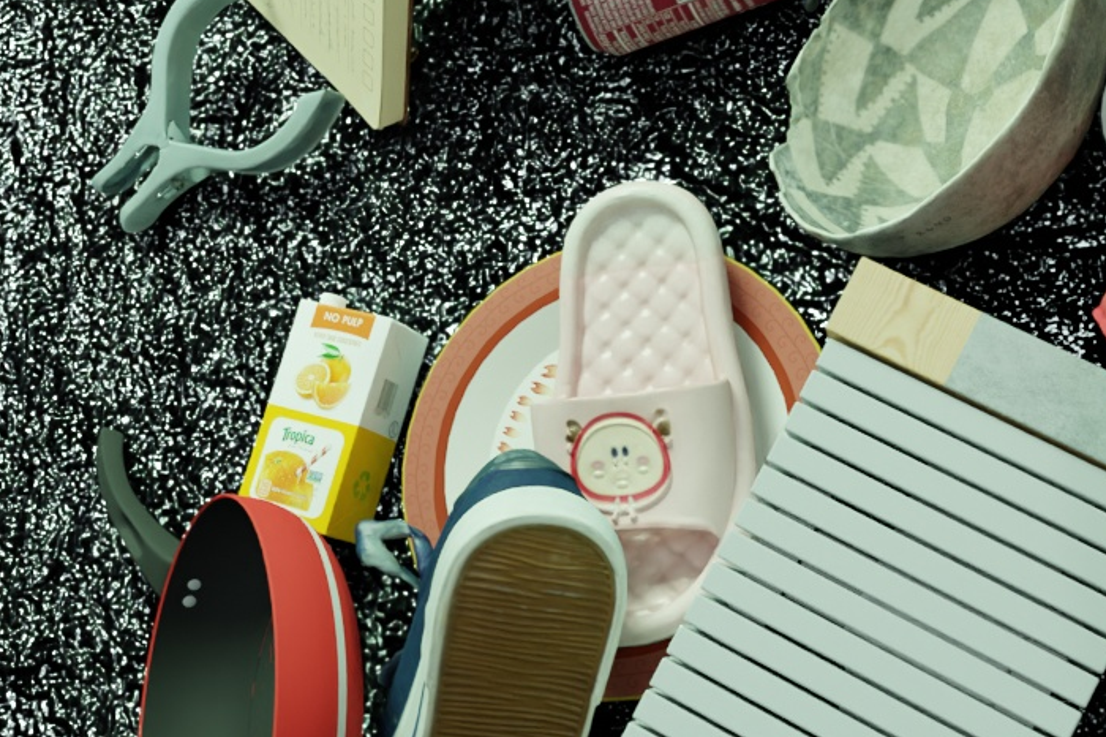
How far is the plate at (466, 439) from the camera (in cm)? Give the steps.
Edges: (805, 319), (609, 699)
True span parallel to the image plane ≈ 21.1 cm
Span in pixels = √((805 − 609)² + (699 − 319)²) = 428 px
Focal length ≈ 1450 px
Depth = focal length × true span / span in pixels = 1450 × 21.1 / 428 = 71.5 cm
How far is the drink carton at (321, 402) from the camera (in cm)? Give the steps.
Edges: (385, 315), (315, 531)
True span parallel to the image plane ≈ 12.0 cm
Span in pixels = √((385 − 315)² + (531 − 315)²) = 227 px
Depth = focal length × true span / span in pixels = 1450 × 12.0 / 227 = 76.7 cm
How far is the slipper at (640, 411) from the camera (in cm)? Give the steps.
Edges: (602, 194), (676, 628)
True span parallel to the image plane ≈ 20.4 cm
Span in pixels = √((676 − 602)² + (628 − 194)²) = 440 px
Depth = focal length × true span / span in pixels = 1450 × 20.4 / 440 = 67.2 cm
